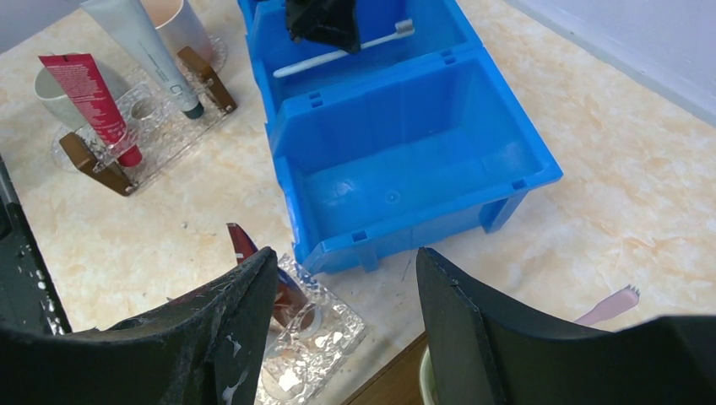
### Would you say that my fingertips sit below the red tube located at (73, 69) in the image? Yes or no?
Yes

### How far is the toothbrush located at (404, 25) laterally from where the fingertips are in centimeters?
6.1 cm right

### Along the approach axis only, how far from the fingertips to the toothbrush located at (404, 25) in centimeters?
37.7 cm

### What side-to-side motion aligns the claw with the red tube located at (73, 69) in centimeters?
28.0 cm left

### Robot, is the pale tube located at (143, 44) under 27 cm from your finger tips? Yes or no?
No

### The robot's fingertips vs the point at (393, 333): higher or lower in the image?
Higher

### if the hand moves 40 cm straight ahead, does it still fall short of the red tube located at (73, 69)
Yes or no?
No

